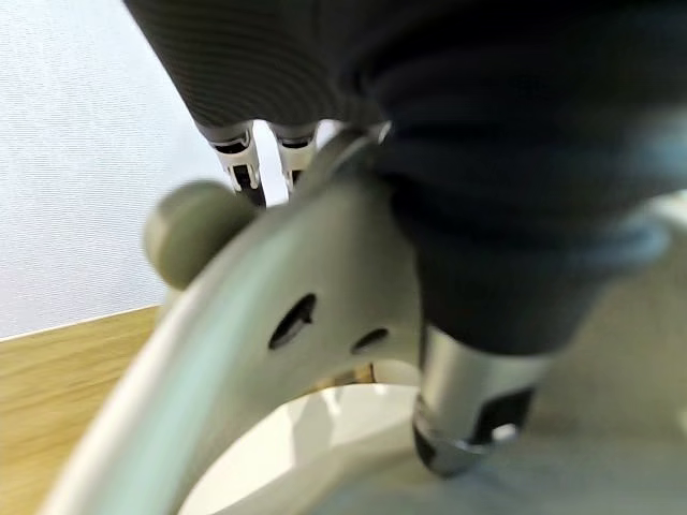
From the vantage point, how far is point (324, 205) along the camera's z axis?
0.064 m

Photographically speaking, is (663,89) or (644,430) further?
(644,430)

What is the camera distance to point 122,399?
0.054 metres

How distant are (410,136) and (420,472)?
8.5 cm

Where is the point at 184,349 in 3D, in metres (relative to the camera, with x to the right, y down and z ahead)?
(-0.029, 0.012, 0.057)

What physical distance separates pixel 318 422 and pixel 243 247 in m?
0.098

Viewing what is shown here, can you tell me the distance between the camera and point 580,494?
87 mm

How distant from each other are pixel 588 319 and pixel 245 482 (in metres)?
0.119

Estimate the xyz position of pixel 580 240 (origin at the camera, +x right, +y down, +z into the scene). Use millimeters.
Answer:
(33, -6, 49)

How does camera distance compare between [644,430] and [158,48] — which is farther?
[644,430]

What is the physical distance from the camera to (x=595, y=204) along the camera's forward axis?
0.043 metres

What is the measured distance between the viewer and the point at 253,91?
0.076 m

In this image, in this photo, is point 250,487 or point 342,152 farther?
point 250,487

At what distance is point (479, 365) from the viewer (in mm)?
63

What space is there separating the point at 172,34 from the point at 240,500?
10.2 centimetres

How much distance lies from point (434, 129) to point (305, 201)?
0.086 feet

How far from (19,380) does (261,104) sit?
18.7 centimetres

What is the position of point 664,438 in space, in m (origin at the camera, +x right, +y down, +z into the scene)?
(0.083, 0.043, 0.088)

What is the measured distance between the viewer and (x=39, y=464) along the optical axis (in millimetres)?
138

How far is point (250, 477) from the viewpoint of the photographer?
114 mm

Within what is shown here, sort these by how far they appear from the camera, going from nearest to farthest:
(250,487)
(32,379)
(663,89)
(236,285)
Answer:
(663,89) < (236,285) < (250,487) < (32,379)

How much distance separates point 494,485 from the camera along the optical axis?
87 millimetres

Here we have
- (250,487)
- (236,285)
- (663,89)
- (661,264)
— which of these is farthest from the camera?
(250,487)
